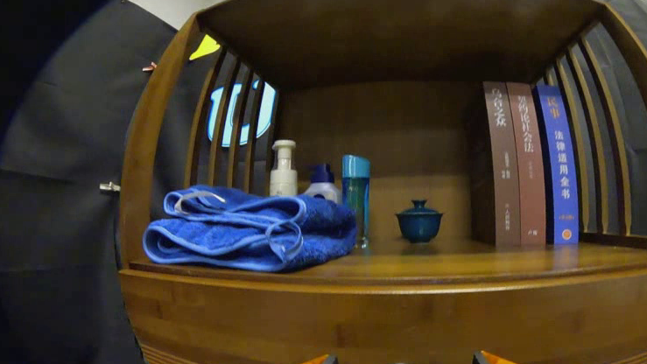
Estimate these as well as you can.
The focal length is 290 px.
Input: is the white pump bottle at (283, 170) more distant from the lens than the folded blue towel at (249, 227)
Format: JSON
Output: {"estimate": true}
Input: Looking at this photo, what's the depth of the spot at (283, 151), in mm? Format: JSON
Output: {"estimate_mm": 447}
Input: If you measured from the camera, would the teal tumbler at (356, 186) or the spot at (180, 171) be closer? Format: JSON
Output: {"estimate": "teal tumbler at (356, 186)"}
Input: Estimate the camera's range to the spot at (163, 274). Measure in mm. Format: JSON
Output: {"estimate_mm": 207}
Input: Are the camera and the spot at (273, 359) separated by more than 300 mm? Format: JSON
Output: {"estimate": false}
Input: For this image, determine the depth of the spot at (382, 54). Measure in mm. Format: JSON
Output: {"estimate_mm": 460}
